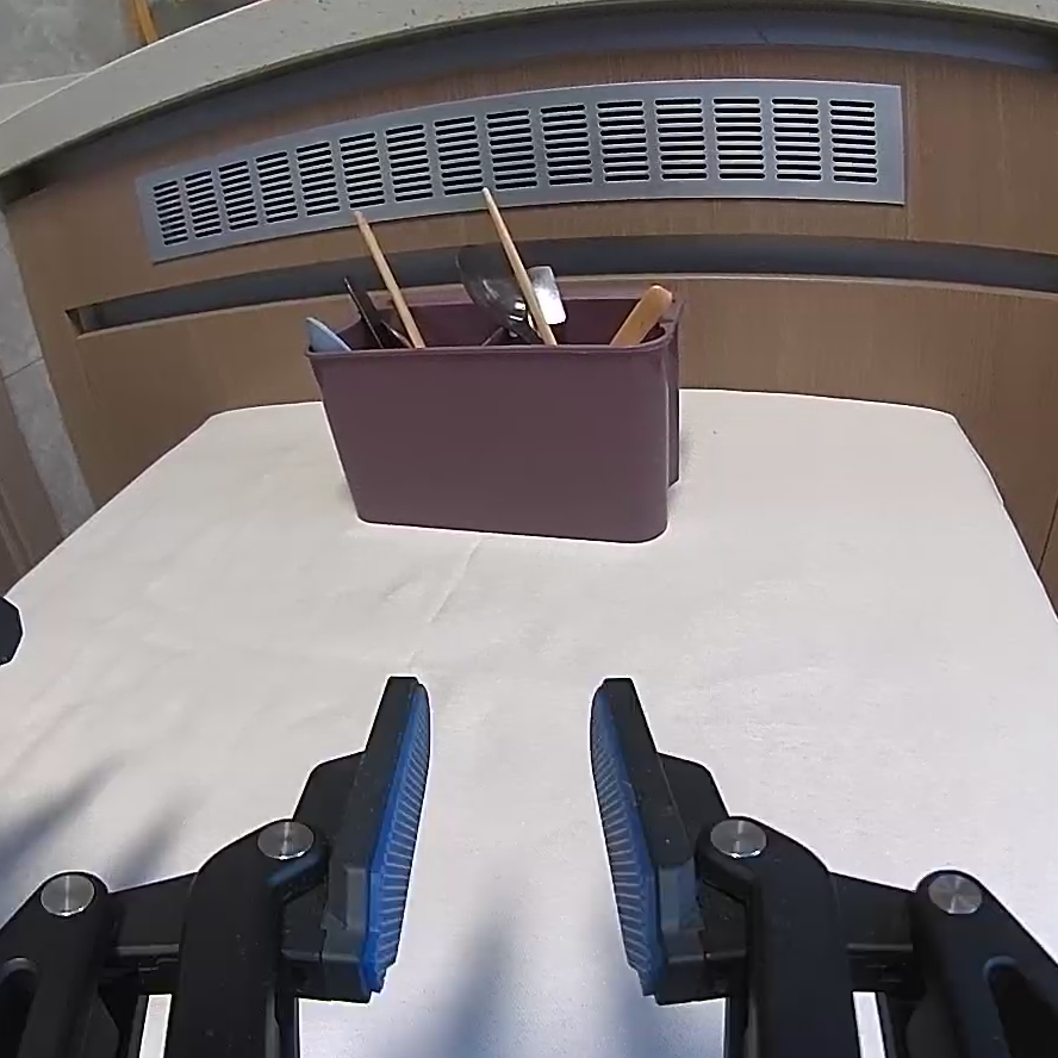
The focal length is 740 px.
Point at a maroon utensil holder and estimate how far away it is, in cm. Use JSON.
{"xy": [455, 436], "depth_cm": 36.0}
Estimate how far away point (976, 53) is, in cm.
32.4
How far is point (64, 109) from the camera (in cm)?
47.8
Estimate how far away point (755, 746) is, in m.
0.240
